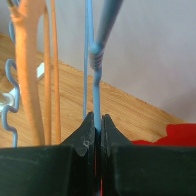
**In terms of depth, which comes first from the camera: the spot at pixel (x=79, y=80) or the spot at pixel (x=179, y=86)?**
The spot at pixel (x=179, y=86)

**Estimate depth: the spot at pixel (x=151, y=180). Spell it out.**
Thirty millimetres

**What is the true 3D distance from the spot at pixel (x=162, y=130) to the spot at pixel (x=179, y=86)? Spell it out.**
One hundred seventy-seven millimetres

